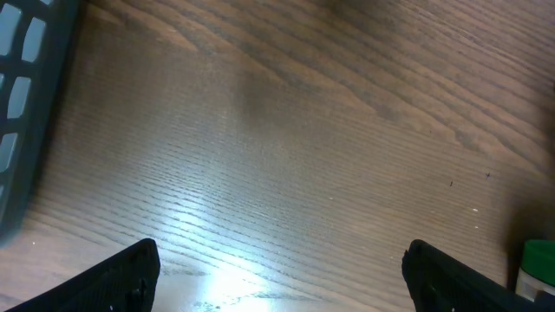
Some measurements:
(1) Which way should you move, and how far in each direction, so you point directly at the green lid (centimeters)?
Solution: right by 23.6 cm, down by 12.1 cm
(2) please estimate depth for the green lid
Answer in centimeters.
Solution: 25.3 cm
